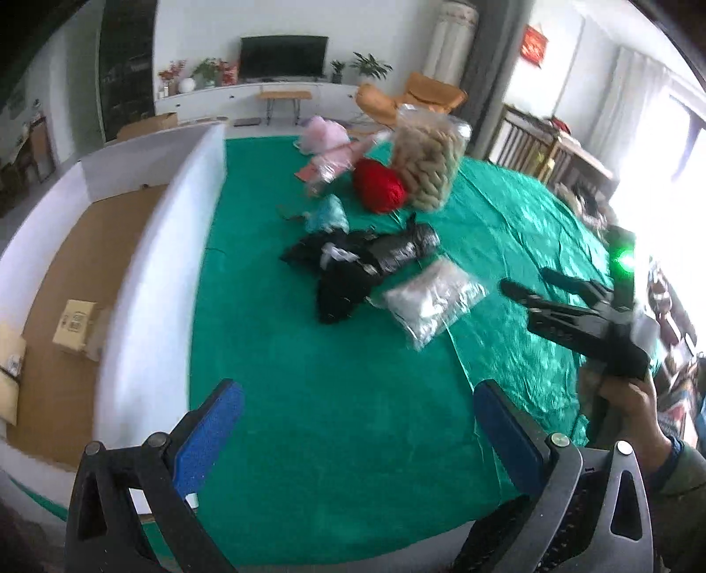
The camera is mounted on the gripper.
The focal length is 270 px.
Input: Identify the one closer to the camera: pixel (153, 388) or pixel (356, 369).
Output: Pixel (153, 388).
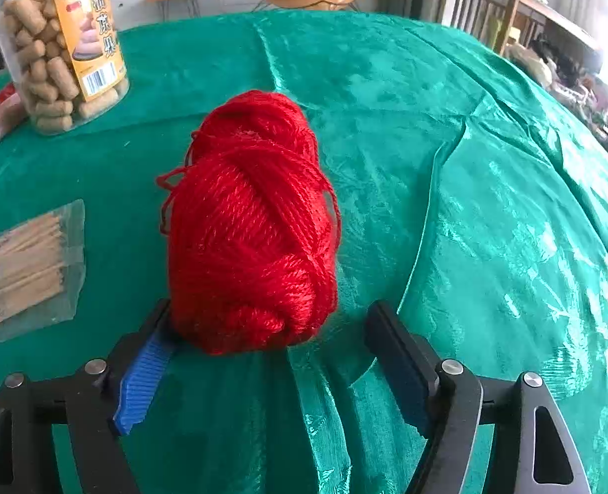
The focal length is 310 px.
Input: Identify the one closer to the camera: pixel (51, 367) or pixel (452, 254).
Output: Pixel (51, 367).
